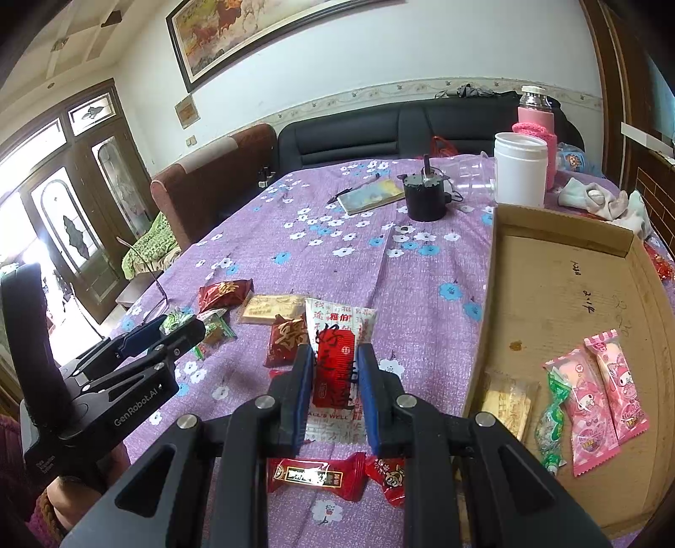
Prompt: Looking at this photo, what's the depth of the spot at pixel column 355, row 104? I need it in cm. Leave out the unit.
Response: 136.5

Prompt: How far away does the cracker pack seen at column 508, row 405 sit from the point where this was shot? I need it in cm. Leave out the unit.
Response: 12.4

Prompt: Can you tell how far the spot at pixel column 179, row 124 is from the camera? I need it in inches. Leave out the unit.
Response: 74.4

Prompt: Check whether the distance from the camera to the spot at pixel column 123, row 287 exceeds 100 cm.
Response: Yes

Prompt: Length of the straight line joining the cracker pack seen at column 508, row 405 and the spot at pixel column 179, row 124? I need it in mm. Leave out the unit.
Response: 2950

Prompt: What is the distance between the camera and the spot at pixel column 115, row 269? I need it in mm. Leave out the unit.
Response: 2213

